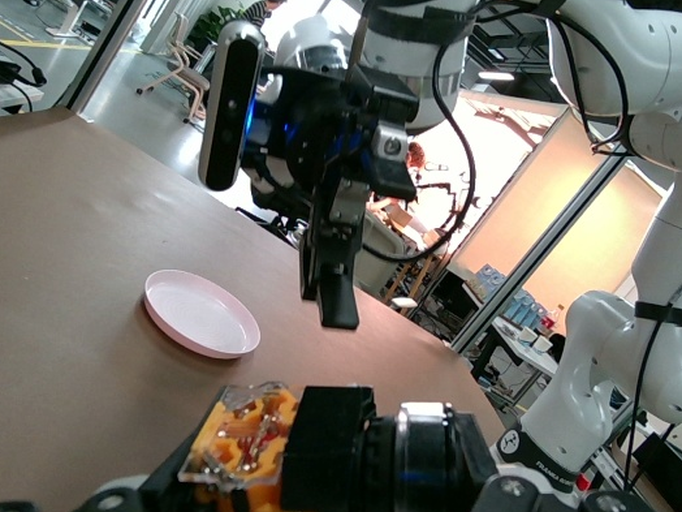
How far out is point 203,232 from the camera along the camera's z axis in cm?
112.6

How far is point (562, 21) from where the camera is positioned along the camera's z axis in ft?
1.392

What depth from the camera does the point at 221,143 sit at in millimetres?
320

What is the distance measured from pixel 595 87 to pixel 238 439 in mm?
470

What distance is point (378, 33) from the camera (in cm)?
37.9

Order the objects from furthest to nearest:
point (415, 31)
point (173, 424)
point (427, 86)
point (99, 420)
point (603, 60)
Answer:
1. point (173, 424)
2. point (99, 420)
3. point (603, 60)
4. point (427, 86)
5. point (415, 31)

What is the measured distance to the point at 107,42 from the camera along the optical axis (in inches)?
47.07

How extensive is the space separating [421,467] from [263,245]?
1.207 metres

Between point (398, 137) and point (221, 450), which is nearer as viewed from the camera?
point (221, 450)

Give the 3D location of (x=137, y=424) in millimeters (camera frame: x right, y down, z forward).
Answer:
(-217, 179, 553)

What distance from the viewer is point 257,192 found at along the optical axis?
0.380 metres

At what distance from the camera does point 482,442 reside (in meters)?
0.135

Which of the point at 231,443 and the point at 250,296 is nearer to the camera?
the point at 231,443

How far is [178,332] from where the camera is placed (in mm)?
693

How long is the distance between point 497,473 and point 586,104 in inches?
17.92

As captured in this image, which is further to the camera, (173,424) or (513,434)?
(513,434)

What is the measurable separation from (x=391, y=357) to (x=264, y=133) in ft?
3.005

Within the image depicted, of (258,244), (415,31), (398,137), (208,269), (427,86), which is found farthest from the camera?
(258,244)

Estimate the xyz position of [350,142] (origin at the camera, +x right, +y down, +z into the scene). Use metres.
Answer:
(0.006, -0.070, 0.311)

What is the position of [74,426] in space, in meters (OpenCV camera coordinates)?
(-0.257, 0.165, 0.505)

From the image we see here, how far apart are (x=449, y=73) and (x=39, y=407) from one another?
0.487 m

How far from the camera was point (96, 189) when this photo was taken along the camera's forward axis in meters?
0.976

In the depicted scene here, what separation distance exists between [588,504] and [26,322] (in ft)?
2.061
